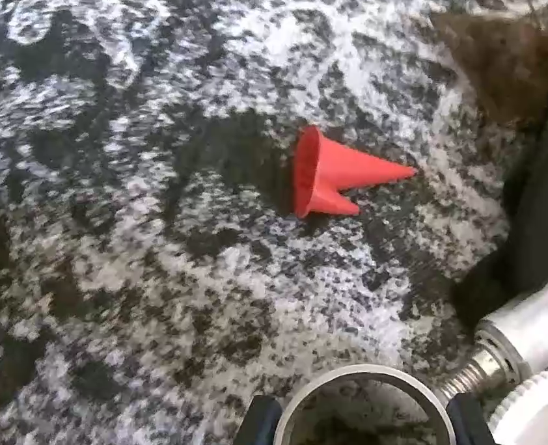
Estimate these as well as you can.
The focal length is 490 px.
[request] How far is the speckled tablecloth at (109, 230) from where the picture was taken? A rough figure will do.
[reply] 18 centimeters.
[request] Depth estimate for the red plastic cone at (336, 172), please. A rough figure will do.
[reply] 18 centimeters.
[request] Is distance camera to the spot at (383, 339) smaller than 9 centimeters?
[reply] No.
[request] Is the spot at (23, 190) nearer to the point the photo was taken from than the spot at (460, 19)?
[reply] Yes.
[request] I'd like the distance from the camera to the spot at (216, 77). A rough figure will do.
[reply] 21 centimeters.
[request] Say which is more distant from the camera: the spot at (105, 224) or the spot at (345, 71).
[reply] The spot at (345, 71).
[request] Estimate the camera's range to the spot at (452, 86). A rough figure will do.
[reply] 21 centimeters.
